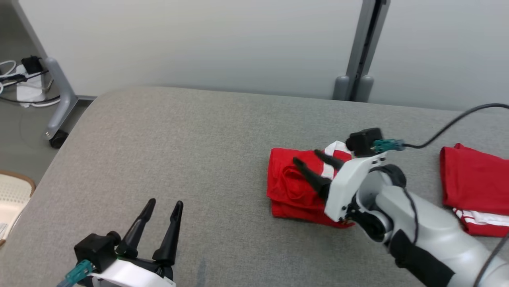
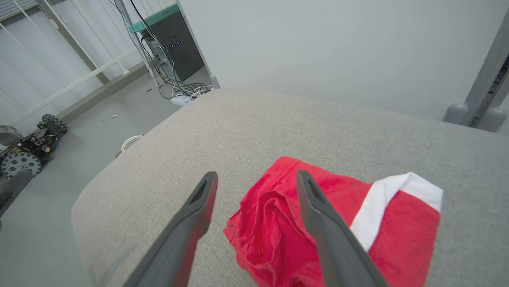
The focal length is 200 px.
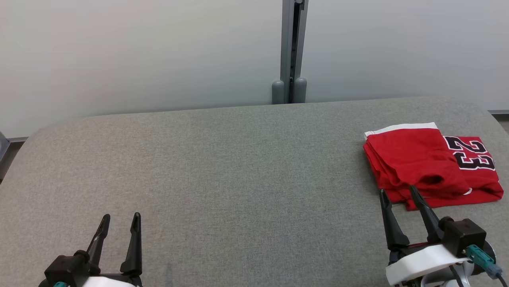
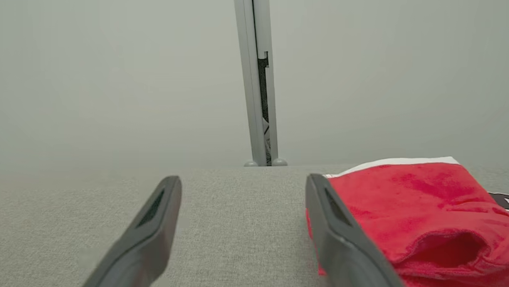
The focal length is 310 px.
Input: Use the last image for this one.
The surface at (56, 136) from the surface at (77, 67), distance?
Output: ~206 mm.
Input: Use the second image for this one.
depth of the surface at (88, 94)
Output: ~1832 mm.
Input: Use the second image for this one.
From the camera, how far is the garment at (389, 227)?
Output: ~151 mm.
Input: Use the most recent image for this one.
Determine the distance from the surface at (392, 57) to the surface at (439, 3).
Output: ~123 mm.
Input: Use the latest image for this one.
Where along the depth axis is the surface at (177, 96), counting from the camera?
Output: ~734 mm.
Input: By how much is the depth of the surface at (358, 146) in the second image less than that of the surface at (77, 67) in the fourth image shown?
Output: 451 mm.
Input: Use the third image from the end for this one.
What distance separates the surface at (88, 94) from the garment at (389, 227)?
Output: ~2483 mm.
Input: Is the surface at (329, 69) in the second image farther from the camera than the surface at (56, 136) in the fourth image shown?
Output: Nope.
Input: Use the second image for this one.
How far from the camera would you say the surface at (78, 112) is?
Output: ~1751 mm.
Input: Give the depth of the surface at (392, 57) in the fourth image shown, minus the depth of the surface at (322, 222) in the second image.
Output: 594 mm.
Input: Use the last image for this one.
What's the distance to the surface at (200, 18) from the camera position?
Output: ~666 mm.
